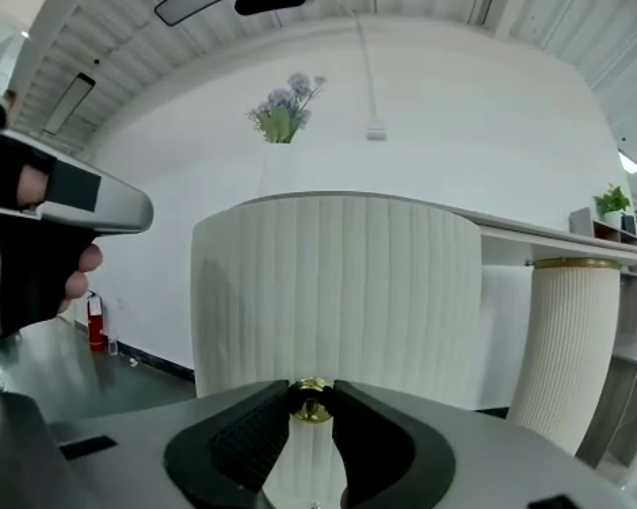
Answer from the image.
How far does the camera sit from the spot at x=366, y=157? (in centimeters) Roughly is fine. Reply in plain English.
The estimated depth of the spot at x=366, y=157 from the camera is 89 cm.

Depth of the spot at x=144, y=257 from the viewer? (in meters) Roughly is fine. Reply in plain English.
The distance between the lens and the spot at x=144, y=257 is 1.10 m.

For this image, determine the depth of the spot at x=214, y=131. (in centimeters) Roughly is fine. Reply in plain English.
The range from the camera to the spot at x=214, y=131 is 111 cm.

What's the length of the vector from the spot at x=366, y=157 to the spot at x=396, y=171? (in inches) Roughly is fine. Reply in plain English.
The 3D distance between the spot at x=366, y=157 and the spot at x=396, y=171 comes to 6 in.

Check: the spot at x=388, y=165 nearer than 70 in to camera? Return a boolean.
True

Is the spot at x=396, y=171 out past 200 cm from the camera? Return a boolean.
False

